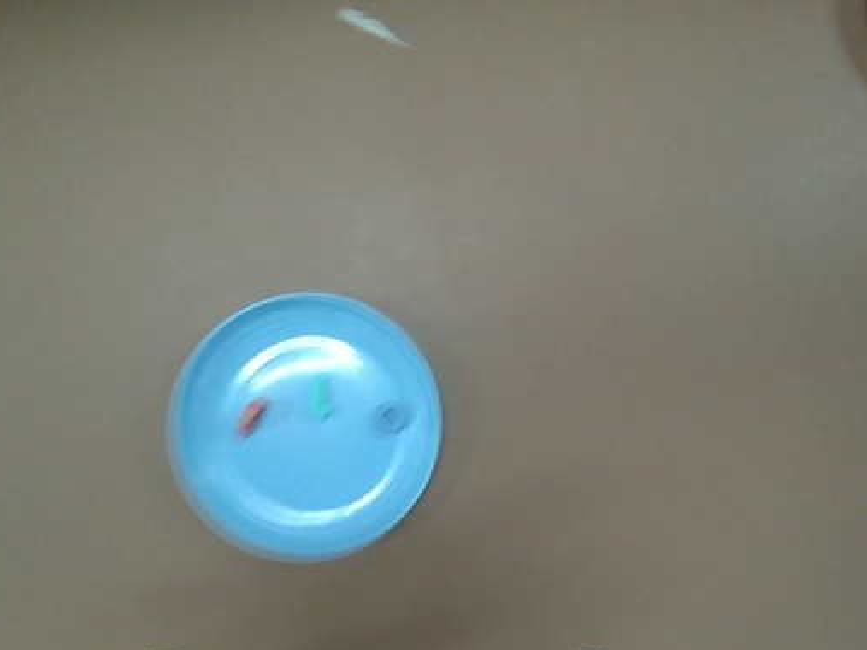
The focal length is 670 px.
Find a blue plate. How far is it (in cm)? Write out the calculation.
Location: (301, 479)
Edge pixels: (168, 427), (440, 427)
Apparent size = 440 - 168 = 272 px
True size ≈ 20.2 cm
Distance = focal length * true size / apparent size = 670 * 20.2 / 272 = 49.8 cm
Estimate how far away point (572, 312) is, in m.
0.54
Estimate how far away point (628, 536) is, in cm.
55.0
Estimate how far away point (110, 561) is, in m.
0.51
